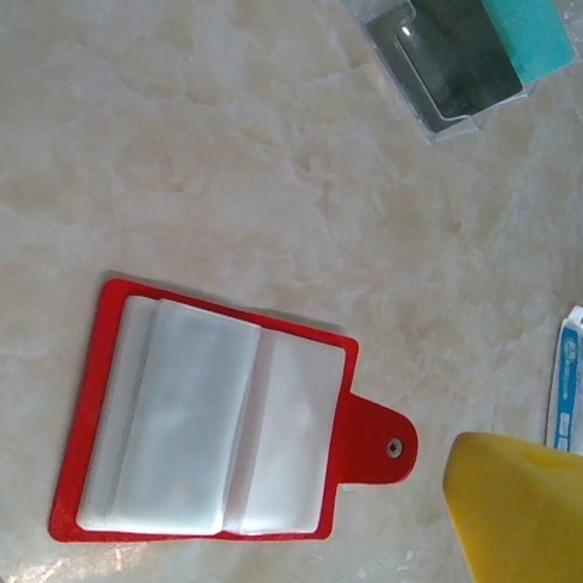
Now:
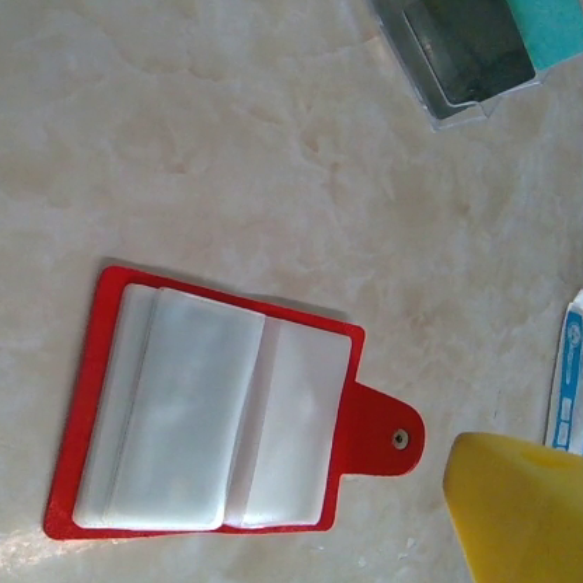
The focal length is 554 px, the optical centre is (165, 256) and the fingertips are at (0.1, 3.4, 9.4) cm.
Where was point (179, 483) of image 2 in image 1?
[178, 489]
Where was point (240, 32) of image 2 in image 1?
[235, 60]
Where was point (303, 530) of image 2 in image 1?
[301, 538]
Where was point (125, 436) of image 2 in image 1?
[126, 442]
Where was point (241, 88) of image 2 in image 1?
[236, 112]
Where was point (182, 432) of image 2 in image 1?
[182, 438]
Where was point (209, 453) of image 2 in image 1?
[207, 460]
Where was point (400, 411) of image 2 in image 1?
[394, 421]
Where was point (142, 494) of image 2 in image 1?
[143, 498]
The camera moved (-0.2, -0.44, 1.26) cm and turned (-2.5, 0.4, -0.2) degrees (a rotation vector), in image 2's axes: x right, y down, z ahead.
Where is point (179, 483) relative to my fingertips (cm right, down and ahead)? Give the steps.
Match in image 1: (178, 489)
Lens distortion: small
Corrected for the turn = (178, 489) rotated by (2.5, -0.4, 0.2) degrees = (173, 461)
Disparity in y = 461 - 483 = -22 px
Pixels from centre = 461 - 256 = 205 px
Depth = (focal length × move down - pixels from centre × move ahead) / disparity = (554 × (-0.44) - 205 × 1.26) / (-22) = (-243.76 - 258.3) / (-22) = -502.06 / (-22) = 22.8 cm
Right of the camera = (x - centre x) × depth / focal length = (179 - 165) × 22.8 / 554 = 0.6 cm
Down from the camera = (y - centre y) × depth / focal length = (483 - 256) × 22.8 / 554 = 9.3 cm
Offset = (right, down, depth) - fingertips = (0.6, 9.3, 22.8) - (0.1, 3.4, 9.4) = (0.5, 5.9, 13.4) cm
Between the fingers? no
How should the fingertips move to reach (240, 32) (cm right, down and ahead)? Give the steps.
Match in image 1: (235, 60)
Lens distortion: small
Corrected for the turn = (235, 60) rotated by (2.5, -0.4, 0.2) degrees = (233, 33)
Disparity in x = 233 - 240 = -7 px, too small to triangulate
Estimated depth ≈ 25.6 cm
Right of the camera = (x - centre x) × depth / focal length = (240 - 165) × 25.6 / 554 = 3.5 cm
Down from the camera = (y - centre y) × depth / focal length = (32 - 256) × 25.6 / 554 = -10.4 cm
Offset = (right, down, depth) - fingertips = (3.5, -10.4, 25.6) - (0.1, 3.4, 9.4) = (3.4, -13.8, 16.2) cm
Between the fingers? no
